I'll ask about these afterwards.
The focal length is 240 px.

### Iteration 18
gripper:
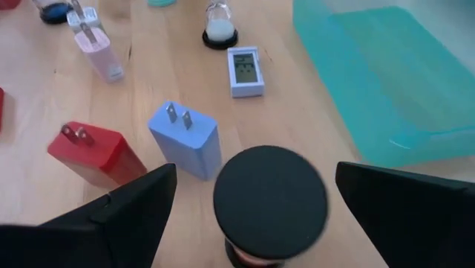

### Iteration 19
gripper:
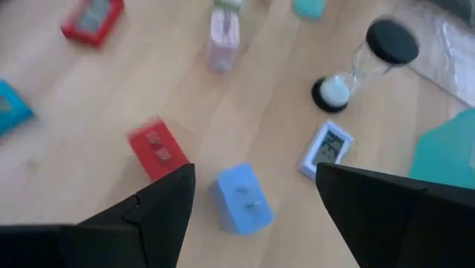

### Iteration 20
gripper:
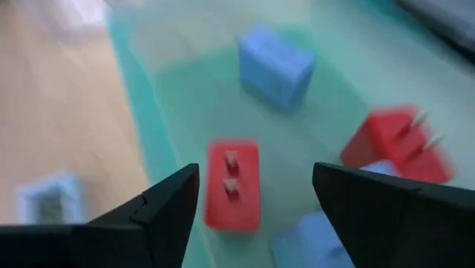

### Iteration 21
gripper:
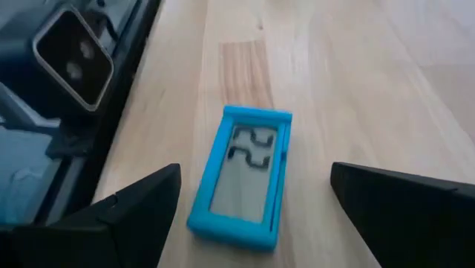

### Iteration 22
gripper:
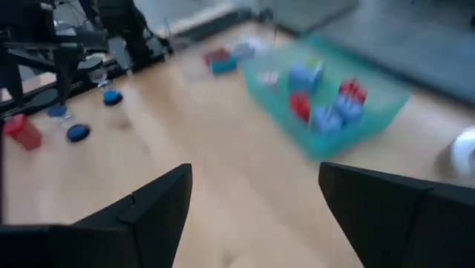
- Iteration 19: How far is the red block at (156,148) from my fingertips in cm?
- 8.8 centimeters.
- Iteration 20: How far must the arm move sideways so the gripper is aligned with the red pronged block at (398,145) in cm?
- Right by 7.7 centimeters.
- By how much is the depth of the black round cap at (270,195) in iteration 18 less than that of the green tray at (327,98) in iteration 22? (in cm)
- 39.5 centimeters.
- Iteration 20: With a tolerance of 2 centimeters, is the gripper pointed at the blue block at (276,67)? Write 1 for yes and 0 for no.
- 0
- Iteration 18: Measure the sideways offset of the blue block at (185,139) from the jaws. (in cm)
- Left by 4.6 centimeters.
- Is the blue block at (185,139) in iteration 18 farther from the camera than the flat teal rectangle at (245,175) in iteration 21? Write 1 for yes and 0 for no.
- 1
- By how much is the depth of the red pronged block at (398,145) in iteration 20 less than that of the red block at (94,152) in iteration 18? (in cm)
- 3.0 centimeters.
